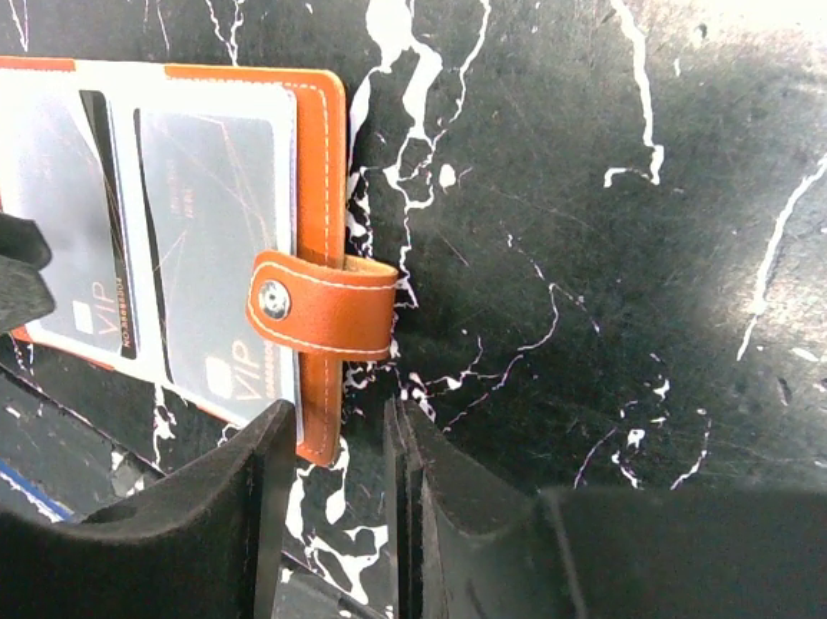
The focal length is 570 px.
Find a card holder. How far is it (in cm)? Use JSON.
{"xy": [316, 304], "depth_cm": 12.6}
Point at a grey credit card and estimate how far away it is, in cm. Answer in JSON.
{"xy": [214, 208], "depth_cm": 14.7}
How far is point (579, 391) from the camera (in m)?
0.13
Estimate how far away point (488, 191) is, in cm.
12.5
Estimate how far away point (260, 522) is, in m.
0.09
